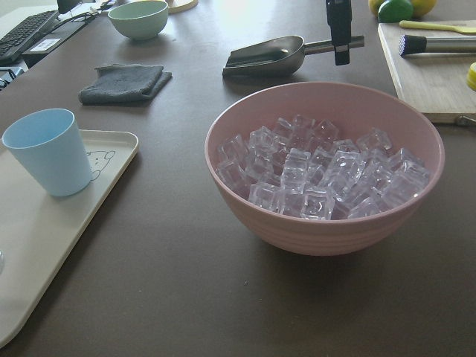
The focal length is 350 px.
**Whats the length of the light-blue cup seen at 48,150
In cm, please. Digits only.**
10

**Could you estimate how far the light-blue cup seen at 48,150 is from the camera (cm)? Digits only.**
36

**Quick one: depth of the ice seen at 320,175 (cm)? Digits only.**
31

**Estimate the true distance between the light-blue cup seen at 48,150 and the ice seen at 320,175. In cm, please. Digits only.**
28

